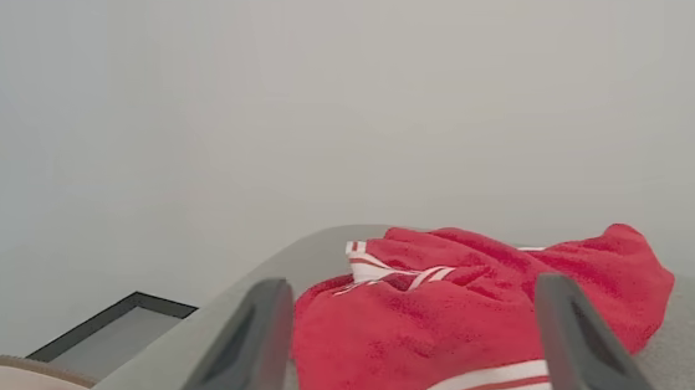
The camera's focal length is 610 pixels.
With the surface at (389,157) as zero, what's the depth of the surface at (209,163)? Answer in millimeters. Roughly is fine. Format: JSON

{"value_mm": 122}

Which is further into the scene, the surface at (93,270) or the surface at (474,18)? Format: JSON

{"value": "surface at (93,270)"}

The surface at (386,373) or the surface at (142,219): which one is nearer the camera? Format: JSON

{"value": "surface at (386,373)"}

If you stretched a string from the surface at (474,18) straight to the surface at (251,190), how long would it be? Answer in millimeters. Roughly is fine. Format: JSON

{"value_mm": 391}

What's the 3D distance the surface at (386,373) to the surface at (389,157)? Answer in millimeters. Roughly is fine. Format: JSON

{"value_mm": 487}

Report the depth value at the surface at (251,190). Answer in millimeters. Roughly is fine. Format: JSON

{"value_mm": 870}

